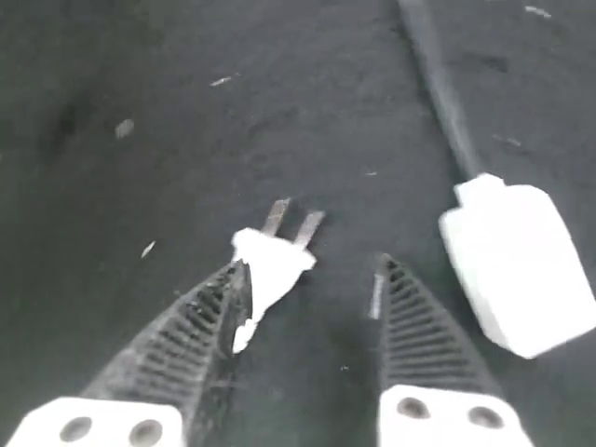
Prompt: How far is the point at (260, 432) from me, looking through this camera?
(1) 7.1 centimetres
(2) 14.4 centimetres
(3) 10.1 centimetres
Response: 2

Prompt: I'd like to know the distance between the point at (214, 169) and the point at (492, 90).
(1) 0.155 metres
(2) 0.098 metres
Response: 2

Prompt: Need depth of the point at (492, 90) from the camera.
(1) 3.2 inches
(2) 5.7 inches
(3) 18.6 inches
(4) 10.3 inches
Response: 2

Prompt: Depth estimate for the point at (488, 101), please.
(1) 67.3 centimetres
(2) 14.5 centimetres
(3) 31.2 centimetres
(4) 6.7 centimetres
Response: 2

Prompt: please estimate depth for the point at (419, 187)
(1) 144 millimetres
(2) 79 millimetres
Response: 1

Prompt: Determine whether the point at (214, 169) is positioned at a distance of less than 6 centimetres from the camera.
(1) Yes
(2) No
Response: 2

